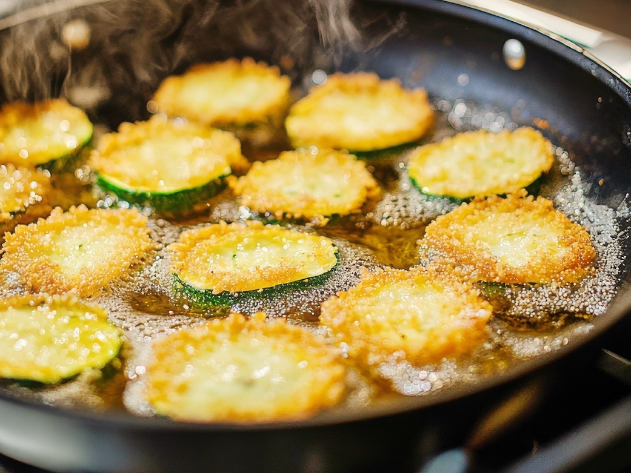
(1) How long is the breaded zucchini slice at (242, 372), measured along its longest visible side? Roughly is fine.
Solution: It comes to about 6 centimetres.
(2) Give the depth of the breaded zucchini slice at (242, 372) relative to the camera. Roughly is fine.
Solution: 40 centimetres from the camera.
